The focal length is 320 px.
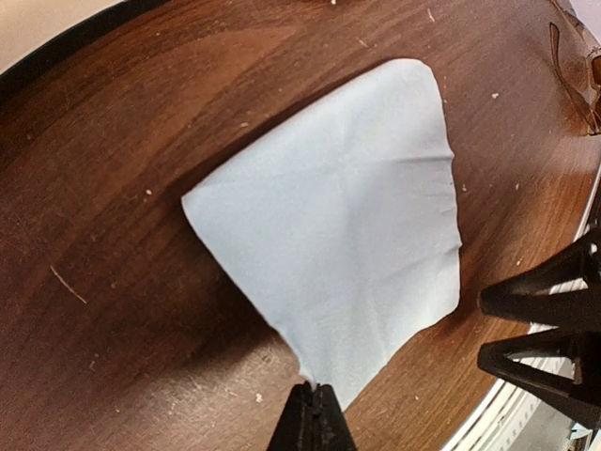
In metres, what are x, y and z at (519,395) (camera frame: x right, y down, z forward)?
(0.198, 0.150, 0.225)

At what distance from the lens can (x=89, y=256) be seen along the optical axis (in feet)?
0.302

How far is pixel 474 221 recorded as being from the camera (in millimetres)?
168

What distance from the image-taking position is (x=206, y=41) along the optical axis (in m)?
0.101

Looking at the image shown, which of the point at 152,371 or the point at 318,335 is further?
the point at 318,335

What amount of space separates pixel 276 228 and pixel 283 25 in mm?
85

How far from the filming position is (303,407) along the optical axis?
0.251 ft

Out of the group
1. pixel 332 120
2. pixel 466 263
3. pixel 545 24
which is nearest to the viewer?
pixel 332 120

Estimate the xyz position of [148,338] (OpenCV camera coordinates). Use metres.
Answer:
(-0.059, 0.038, 0.103)

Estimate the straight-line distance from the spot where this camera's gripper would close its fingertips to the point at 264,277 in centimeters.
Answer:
4.7

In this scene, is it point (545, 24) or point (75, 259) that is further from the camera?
point (545, 24)

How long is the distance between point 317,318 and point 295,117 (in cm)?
8.0

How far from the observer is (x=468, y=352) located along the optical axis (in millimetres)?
178

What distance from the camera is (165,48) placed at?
9.5cm

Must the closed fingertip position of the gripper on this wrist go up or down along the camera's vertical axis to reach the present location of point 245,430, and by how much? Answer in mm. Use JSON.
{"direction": "down", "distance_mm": 34}

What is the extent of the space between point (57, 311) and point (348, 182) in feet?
0.405

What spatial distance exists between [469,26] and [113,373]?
270mm

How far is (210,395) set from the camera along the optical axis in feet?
0.372

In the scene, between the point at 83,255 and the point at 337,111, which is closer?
the point at 83,255

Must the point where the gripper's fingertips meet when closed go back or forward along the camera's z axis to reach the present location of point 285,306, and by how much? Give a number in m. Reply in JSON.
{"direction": "forward", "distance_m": 0.027}

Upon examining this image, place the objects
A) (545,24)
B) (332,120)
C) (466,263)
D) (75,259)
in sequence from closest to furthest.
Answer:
(75,259) < (332,120) < (466,263) < (545,24)

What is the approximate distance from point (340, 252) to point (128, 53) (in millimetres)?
114

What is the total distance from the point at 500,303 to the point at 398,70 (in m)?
0.118

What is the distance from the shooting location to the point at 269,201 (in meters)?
0.113

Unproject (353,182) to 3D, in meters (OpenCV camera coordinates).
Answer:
(0.018, -0.021, 0.126)

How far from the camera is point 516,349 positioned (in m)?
0.143

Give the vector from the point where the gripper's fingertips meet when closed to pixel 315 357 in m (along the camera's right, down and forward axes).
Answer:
(0.002, 0.000, 0.036)
